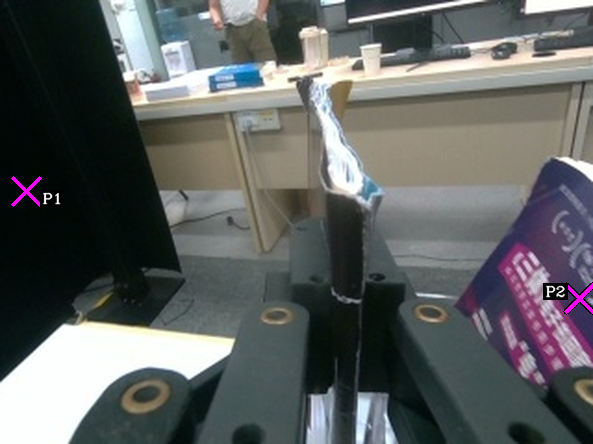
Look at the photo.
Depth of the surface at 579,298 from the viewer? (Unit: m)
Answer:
0.19
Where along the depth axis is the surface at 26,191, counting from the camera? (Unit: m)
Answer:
1.33
